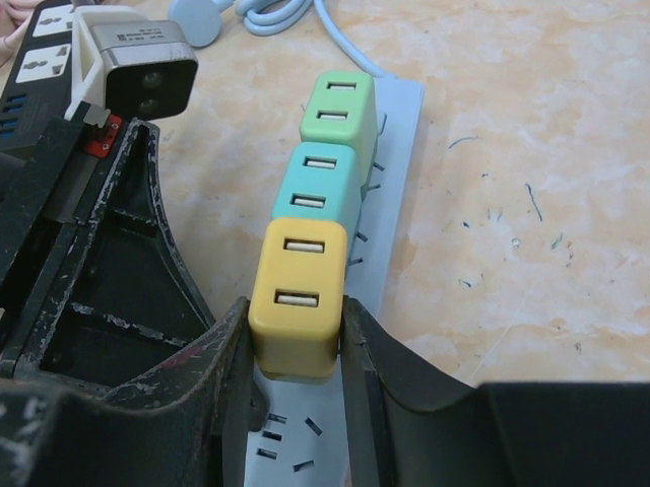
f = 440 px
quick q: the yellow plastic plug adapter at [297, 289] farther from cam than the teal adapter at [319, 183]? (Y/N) N.
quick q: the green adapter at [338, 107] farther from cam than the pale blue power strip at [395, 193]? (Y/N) N.
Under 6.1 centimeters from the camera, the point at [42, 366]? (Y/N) N.
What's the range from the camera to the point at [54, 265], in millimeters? 133 millimeters or so.
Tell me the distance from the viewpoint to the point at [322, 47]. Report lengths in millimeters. It's 320 millimeters away.
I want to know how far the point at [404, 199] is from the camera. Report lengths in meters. Looks like 0.243 meters.
